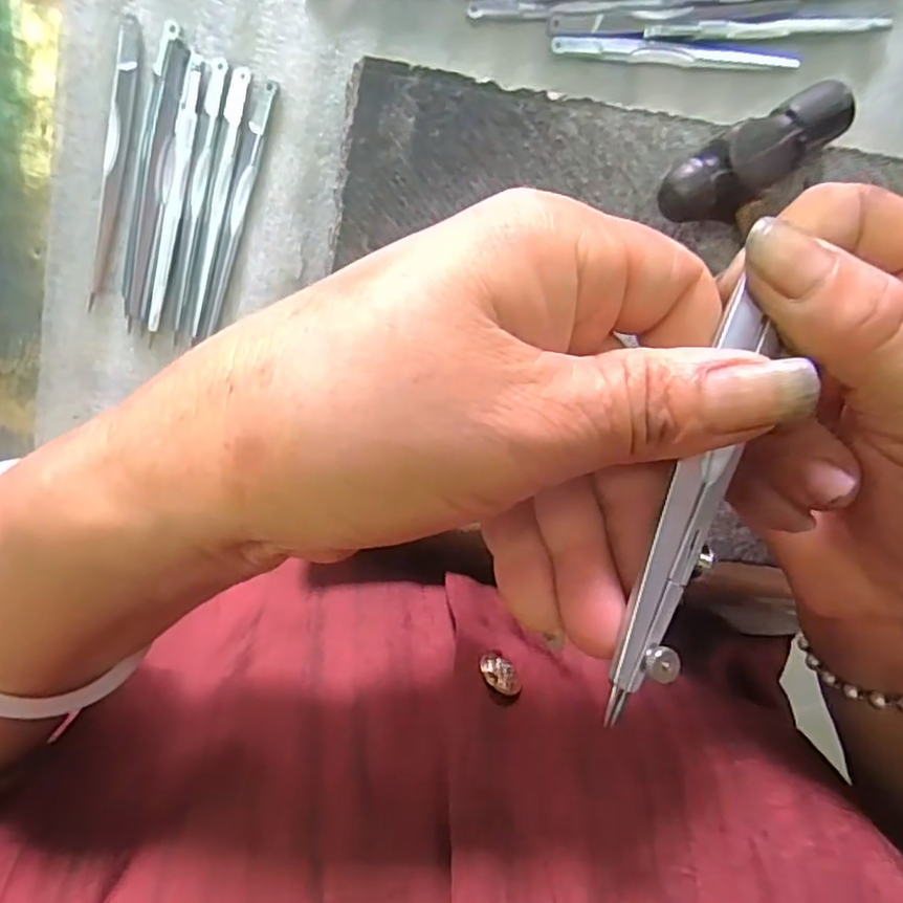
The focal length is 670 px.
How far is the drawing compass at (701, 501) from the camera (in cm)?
13.6
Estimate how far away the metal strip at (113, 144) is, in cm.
25.8
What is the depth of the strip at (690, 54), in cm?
26.8
